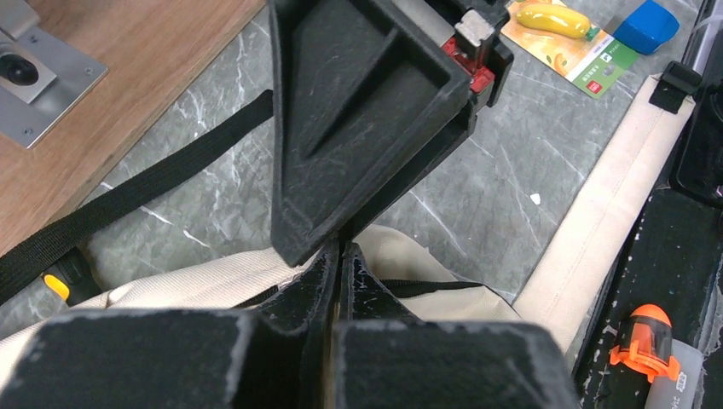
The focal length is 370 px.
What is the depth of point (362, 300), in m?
0.086
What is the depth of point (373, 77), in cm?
10.7
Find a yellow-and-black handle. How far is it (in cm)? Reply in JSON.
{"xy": [68, 279], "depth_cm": 26.8}
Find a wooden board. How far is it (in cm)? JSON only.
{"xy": [157, 38], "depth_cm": 35.7}
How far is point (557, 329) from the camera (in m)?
0.276
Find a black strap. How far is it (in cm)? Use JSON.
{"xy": [38, 251], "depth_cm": 26.4}
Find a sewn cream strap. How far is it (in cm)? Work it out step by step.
Location: (553, 302)
Endpoints: (578, 194), (632, 226)
Apparent span = √((632 − 578)² + (226 − 194)²) = 63 px
True span ≈ 4.9 cm
Distance from the camera = focal length × true span / apparent span = 370 × 4.9 / 63 = 28.8 cm
